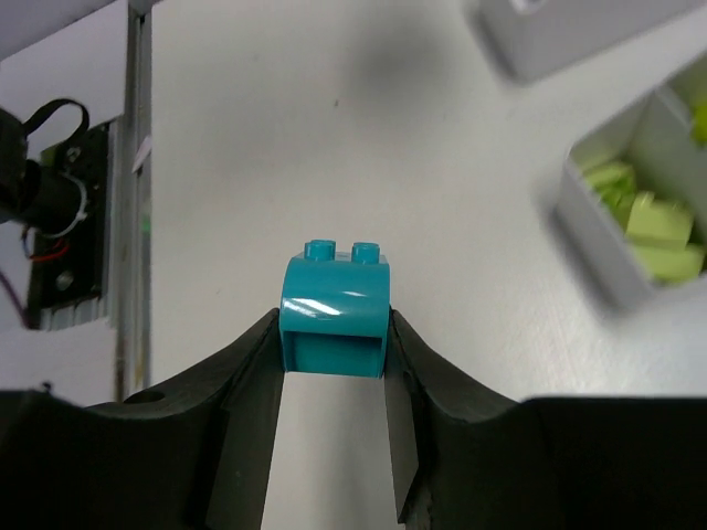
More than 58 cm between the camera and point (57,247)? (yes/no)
no
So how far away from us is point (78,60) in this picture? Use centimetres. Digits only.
54
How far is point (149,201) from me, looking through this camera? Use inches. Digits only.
17
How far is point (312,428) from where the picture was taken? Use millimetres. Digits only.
314
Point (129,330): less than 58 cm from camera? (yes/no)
yes
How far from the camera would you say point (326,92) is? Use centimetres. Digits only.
40
